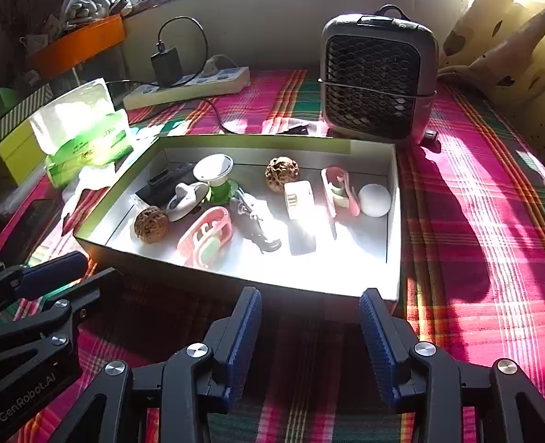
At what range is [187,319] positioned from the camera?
175 millimetres

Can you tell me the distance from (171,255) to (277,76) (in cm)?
40.0

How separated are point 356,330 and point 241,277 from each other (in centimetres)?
7.4

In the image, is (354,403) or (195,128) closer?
(354,403)

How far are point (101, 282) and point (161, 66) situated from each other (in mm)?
453

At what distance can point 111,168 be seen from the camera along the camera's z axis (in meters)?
0.306

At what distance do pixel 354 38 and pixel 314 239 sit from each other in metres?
0.184

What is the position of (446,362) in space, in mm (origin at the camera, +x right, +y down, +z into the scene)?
(48, 40, 63)

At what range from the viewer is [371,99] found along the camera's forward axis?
0.241 m

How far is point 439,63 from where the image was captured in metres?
0.396

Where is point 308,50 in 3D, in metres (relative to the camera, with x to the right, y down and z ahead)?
(0.064, -0.353, 0.510)

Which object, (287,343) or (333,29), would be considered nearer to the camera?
(287,343)

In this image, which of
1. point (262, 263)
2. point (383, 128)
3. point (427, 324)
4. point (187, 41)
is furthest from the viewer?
point (187, 41)

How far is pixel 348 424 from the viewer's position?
117 millimetres

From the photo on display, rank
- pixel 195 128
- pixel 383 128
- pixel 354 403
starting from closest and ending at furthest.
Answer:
pixel 354 403 < pixel 383 128 < pixel 195 128

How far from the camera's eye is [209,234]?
197mm

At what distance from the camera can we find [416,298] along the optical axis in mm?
160

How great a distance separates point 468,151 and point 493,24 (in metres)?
0.327

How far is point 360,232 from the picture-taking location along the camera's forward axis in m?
0.201

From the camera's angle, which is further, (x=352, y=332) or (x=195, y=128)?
(x=195, y=128)

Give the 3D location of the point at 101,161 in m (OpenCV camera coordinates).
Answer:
(-0.229, -0.077, 0.322)

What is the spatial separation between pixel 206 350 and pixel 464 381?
0.077 m

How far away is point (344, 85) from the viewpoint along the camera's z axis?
0.244 meters
